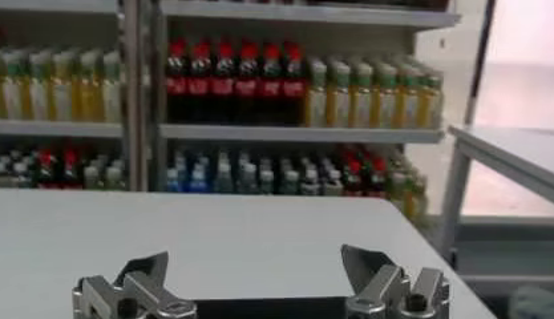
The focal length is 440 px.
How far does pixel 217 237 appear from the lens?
1.742 feet

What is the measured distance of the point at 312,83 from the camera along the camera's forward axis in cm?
134.2

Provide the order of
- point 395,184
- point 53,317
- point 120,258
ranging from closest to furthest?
point 53,317
point 120,258
point 395,184

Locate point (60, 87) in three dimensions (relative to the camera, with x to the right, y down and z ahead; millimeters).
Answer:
(-635, -212, 1249)

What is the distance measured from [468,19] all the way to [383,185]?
2.391ft

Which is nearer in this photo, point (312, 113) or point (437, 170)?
point (312, 113)

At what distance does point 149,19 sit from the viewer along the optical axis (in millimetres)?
1155

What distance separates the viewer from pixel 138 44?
114.3 centimetres

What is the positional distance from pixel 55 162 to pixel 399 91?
108.6 cm

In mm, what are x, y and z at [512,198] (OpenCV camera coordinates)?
(1157, 194, 2249)

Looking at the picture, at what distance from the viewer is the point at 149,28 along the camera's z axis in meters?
1.160

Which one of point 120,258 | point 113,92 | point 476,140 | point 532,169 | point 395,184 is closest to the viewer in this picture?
point 120,258

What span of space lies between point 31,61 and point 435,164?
1.570 m

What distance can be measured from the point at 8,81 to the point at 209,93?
583 millimetres

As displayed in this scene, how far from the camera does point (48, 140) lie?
146.4 centimetres

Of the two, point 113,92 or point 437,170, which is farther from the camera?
point 437,170

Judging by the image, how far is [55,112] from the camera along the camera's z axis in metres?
1.276

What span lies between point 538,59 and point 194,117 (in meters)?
1.547

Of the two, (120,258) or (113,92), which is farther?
(113,92)

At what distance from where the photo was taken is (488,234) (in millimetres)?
2295

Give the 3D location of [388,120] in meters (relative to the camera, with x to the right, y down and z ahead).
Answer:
(0.342, -0.121, 1.392)

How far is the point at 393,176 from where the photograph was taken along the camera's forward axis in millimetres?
1429

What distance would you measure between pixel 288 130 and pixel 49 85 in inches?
28.38
